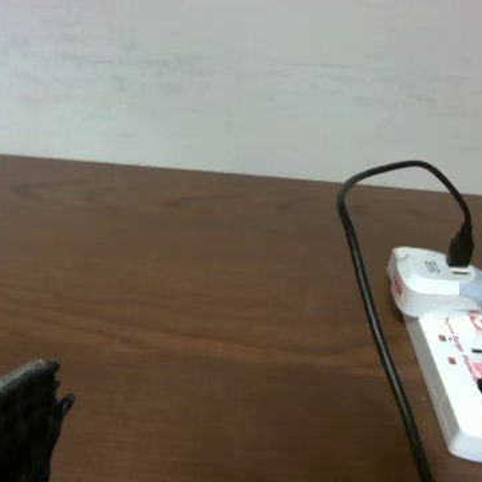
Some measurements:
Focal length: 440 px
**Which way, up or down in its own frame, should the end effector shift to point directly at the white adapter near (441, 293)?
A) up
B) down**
B

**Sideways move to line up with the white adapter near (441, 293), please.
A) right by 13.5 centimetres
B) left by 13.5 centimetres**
A

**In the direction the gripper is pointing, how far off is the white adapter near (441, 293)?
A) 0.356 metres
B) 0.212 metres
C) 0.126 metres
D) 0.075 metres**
B

